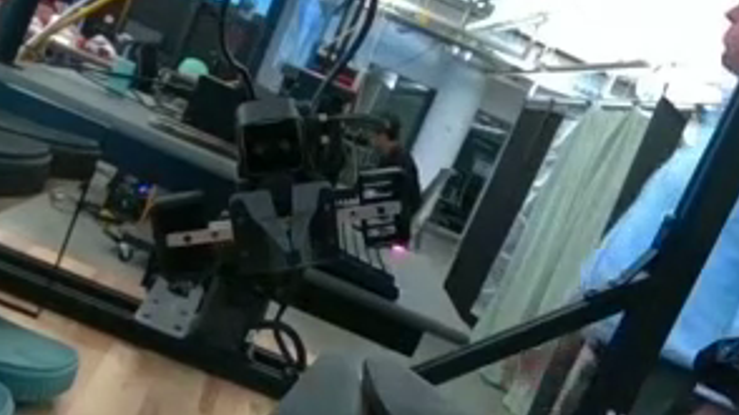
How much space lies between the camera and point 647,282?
72.2 cm

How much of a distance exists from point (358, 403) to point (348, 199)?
487 mm

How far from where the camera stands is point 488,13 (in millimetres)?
3939

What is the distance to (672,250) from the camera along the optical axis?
71.3 centimetres

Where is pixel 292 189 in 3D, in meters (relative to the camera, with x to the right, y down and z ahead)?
(-0.054, -0.012, 0.563)

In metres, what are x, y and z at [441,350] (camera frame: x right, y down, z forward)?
(0.069, 0.142, 0.813)

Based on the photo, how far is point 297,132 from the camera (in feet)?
1.815

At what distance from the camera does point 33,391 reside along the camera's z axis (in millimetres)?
422

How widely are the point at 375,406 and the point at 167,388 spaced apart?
458 millimetres

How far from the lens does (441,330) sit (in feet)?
2.573

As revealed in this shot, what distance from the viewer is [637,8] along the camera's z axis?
385.2cm

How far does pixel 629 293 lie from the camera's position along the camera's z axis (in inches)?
28.59

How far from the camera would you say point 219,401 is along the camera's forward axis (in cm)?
53.2

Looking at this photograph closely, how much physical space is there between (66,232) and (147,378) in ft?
0.739

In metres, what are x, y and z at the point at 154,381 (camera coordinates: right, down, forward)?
(-0.142, 0.114, 0.519)
